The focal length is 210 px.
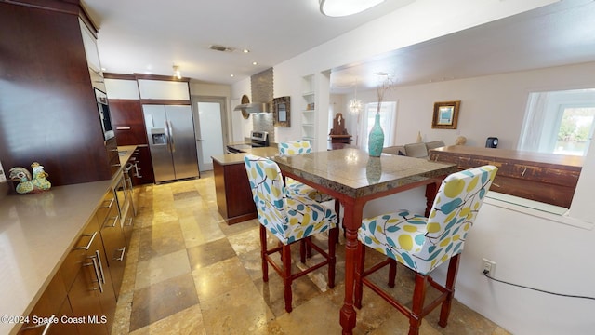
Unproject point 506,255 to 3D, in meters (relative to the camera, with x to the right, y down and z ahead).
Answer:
(1.39, 0.59, 1.42)

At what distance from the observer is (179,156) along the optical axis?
492 cm

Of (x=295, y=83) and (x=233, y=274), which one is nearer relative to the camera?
(x=233, y=274)

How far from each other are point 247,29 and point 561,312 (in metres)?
3.32

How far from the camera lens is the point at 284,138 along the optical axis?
13.1 ft

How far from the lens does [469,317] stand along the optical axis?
153 centimetres

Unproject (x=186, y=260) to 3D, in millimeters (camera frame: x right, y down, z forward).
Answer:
(-1133, 943, 2176)

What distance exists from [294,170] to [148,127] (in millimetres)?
4469

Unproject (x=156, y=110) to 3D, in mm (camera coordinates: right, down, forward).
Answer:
(-2986, -1212, 4523)

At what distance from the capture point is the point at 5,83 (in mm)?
1504

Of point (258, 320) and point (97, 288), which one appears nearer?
point (97, 288)

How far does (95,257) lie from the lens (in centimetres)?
120

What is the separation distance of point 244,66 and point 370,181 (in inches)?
143

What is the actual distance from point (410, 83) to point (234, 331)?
6.45 metres

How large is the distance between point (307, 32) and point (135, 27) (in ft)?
5.99

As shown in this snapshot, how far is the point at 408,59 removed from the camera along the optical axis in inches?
127

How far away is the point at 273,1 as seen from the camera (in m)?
1.79

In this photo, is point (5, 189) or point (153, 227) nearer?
point (5, 189)

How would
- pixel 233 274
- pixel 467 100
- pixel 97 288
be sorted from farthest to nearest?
pixel 467 100, pixel 233 274, pixel 97 288

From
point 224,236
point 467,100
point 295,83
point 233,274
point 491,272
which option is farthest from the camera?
point 467,100

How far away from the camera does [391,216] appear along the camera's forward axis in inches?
56.4

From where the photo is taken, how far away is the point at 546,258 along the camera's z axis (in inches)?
50.3

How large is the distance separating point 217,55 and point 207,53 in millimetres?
140
